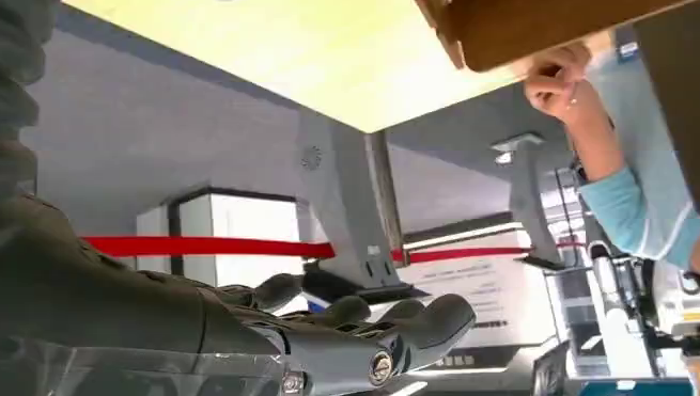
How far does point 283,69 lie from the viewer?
1.657 ft

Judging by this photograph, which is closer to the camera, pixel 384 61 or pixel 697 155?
pixel 697 155

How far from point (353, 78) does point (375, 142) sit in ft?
5.649

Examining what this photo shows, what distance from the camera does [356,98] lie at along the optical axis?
2.014ft

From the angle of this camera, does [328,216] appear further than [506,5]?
Yes

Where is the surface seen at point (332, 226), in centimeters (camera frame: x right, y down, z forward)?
(-5.7, 9.5, 153.9)

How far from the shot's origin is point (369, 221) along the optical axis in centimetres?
159.0

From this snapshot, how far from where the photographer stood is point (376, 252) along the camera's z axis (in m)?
1.558

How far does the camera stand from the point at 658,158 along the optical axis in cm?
81.0

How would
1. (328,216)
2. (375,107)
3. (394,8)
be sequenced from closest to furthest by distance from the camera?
(394,8) → (375,107) → (328,216)

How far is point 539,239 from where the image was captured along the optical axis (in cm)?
323.1

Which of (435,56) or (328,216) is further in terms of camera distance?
(328,216)

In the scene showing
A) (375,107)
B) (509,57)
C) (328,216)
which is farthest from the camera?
(328,216)

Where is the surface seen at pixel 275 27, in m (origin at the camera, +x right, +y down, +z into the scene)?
(-0.068, -0.156, 0.418)

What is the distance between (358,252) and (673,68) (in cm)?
122.6

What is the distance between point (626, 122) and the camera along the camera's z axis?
85.8cm

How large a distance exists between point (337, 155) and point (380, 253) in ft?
1.201

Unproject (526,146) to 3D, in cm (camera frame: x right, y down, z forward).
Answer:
(139.4, -40.8, 364.2)

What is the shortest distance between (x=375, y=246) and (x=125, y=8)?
1279mm

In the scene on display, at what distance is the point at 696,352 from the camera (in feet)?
6.031

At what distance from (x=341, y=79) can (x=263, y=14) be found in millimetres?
170

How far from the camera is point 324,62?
0.502 m

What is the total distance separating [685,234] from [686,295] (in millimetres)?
1387
